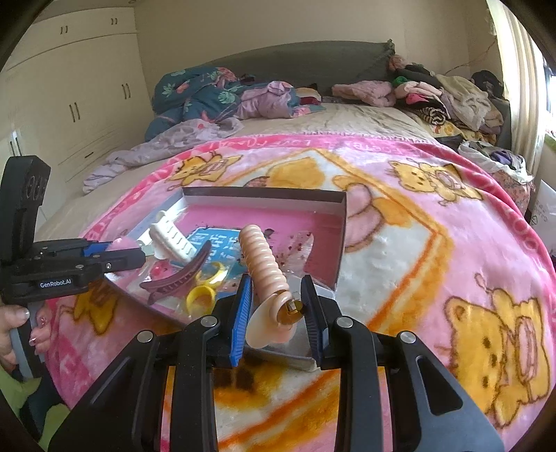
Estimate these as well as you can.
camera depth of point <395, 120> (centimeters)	84.8
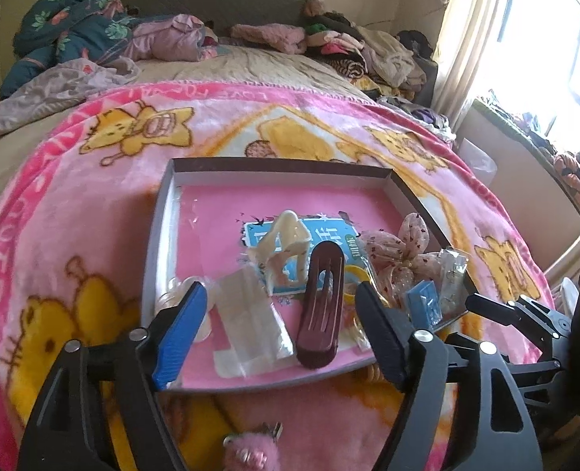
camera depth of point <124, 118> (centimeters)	34.6
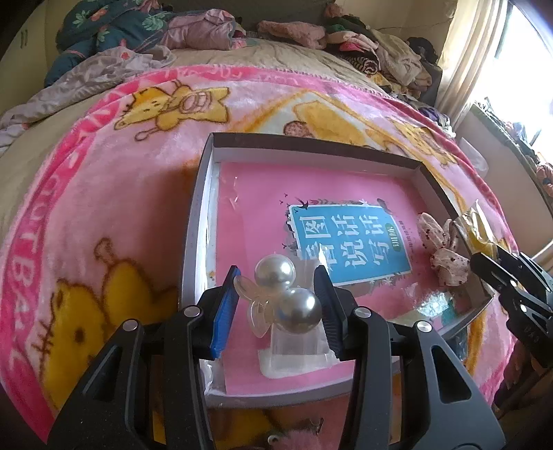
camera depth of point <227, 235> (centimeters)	17.6
